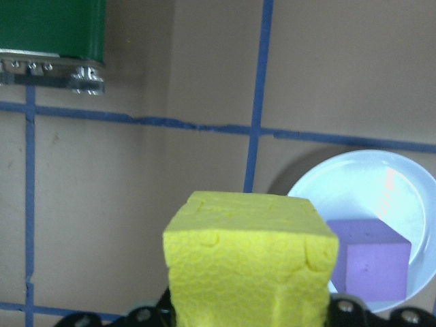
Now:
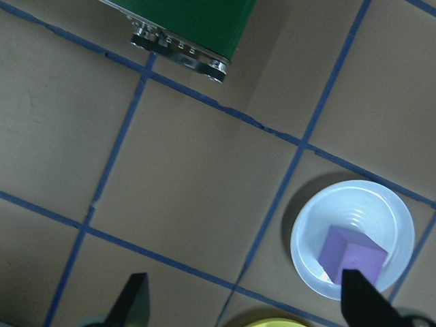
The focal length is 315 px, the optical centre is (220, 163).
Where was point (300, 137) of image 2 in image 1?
[249, 125]
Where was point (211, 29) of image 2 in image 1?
[55, 27]
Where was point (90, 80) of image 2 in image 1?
out of view
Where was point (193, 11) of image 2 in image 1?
[22, 13]
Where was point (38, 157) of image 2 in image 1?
out of view
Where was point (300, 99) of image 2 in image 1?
[229, 75]
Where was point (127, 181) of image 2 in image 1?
[58, 243]
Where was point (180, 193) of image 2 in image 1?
[126, 239]
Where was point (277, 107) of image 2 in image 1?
[204, 94]
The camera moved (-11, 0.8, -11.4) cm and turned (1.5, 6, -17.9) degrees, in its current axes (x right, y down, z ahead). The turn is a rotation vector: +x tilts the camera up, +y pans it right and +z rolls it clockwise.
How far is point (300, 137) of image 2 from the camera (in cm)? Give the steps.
Match in image 1: (249, 125)
Lens distortion: small
Corrected for the turn = (249, 125) rotated by (-1.5, -6, 17.9) degrees = (225, 139)
Disparity in x = 225 - 300 = -75 px
Pixels from centre = 225 - 220 = 5 px
Depth = (focal length * move right - pixels from centre * move ahead) / disparity = (315 * (-11) - 5 * (-11.4)) / (-75) = (-3465 - (-57)) / (-75) = -3408 / (-75) = 45.4 cm
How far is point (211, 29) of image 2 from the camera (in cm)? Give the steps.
Match in image 1: (55, 27)
Lens distortion: small
Corrected for the turn = (55, 27) rotated by (-1.5, -6, 17.9) degrees = (66, -21)
Disparity in x = 66 - 211 = -145 px
Pixels from centre = 66 - 220 = -154 px
Depth = (focal length * move right - pixels from centre * move ahead) / disparity = (315 * (-11) - (-154) * (-11.4)) / (-145) = (-3465 - 1755.6) / (-145) = -5220.6 / (-145) = 36.0 cm
